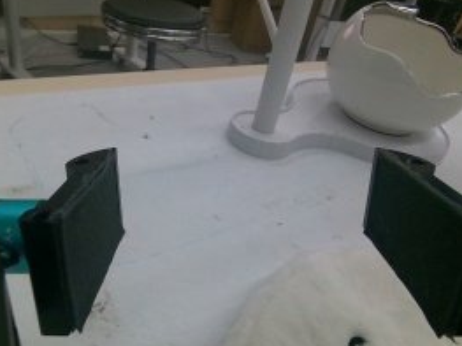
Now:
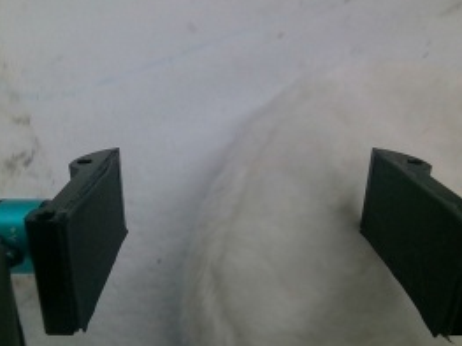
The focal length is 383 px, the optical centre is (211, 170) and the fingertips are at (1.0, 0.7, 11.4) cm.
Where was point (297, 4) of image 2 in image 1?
[292, 201]
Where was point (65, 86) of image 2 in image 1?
[128, 257]
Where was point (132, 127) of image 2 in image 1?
[173, 288]
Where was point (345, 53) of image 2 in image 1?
[327, 238]
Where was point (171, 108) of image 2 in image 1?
[200, 275]
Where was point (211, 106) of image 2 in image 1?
[229, 275]
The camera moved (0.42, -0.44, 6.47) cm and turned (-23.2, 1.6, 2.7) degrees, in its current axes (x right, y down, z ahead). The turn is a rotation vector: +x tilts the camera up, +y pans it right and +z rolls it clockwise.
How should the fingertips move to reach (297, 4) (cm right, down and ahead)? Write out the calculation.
In image 1: (292, 201)
Lens distortion: small
With the camera's turn undone = (292, 201) rotated by (23.2, -1.6, -2.7) degrees = (282, 38)
Disparity in y = 38 - 4 = 34 px
Pixels from centre = 38 - 170 = -132 px
Depth = (focal length * move down - pixels from centre * move ahead) / disparity = (383 * (-0.44) - (-132) * 6.47) / 34 = (-168.52 - (-854.04)) / 34 = 685.52 / 34 = 20.2 cm
Right of the camera = (x - centre x) * depth / focal length = (297 - 211) * 20.2 / 383 = 4.5 cm
Down from the camera = (y - centre y) * depth / focal length = (4 - 170) * 20.2 / 383 = -8.8 cm
Offset = (right, down, depth) - fingertips = (4.5, -8.8, 20.2) - (1.0, 0.7, 11.4) = (3.5, -9.5, 8.8) cm
Is that point where the fingertips would close? no
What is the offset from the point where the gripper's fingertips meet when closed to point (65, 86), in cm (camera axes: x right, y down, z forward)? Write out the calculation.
In image 1: (128, 257)
Lens distortion: small
With the camera's turn undone = (128, 257) rotated by (23.2, -1.6, -2.7) degrees = (118, 104)
Disparity in x = 118 - 65 = 53 px
Pixels from centre = 118 - 211 = -93 px
Depth = (focal length * move right - pixels from centre * move ahead) / disparity = (383 * 0.42 - (-93) * 6.47) / 53 = (160.86 - (-601.71)) / 53 = 762.57 / 53 = 14.4 cm
Right of the camera = (x - centre x) * depth / focal length = (65 - 211) * 14.4 / 383 = -5.5 cm
Down from the camera = (y - centre y) * depth / focal length = (86 - 170) * 14.4 / 383 = -3.2 cm
Offset = (right, down, depth) - fingertips = (-5.5, -3.2, 14.4) - (1.0, 0.7, 11.4) = (-6.5, -3.9, 3.0) cm
Is that point where the fingertips would close? no
